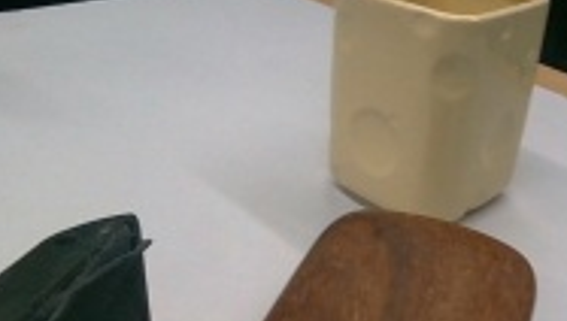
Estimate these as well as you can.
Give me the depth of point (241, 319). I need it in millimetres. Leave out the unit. 268
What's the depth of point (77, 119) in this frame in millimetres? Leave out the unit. 427
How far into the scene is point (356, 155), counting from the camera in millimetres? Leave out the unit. 328
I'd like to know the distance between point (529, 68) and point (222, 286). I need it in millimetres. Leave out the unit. 174
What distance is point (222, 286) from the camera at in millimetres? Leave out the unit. 287
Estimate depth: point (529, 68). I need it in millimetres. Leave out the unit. 305
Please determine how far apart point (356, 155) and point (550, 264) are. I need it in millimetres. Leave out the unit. 108
